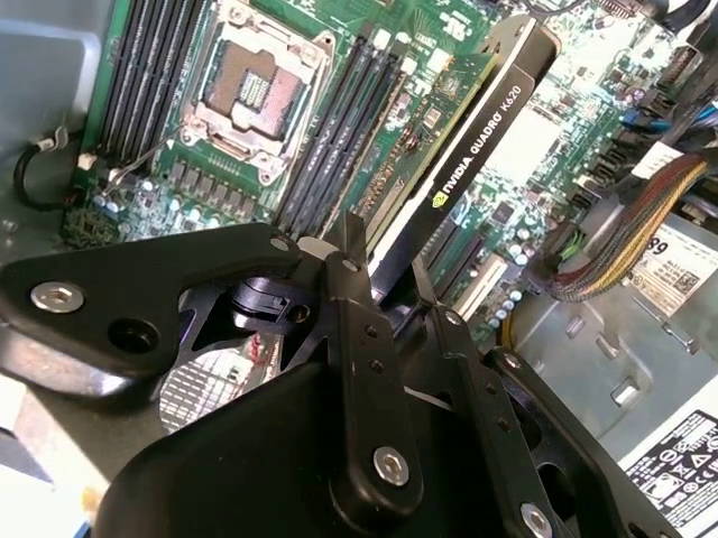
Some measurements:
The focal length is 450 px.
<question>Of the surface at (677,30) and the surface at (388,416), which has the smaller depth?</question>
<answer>The surface at (388,416)</answer>
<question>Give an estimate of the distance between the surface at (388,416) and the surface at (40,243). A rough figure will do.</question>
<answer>Around 294 mm</answer>
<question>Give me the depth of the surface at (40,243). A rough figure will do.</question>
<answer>Around 278 mm</answer>
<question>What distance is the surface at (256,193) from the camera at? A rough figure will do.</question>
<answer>Around 302 mm</answer>
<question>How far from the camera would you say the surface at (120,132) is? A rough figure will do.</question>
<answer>Around 287 mm</answer>
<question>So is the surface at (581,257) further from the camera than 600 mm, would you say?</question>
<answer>No</answer>
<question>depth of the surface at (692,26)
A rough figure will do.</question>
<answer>Around 256 mm</answer>
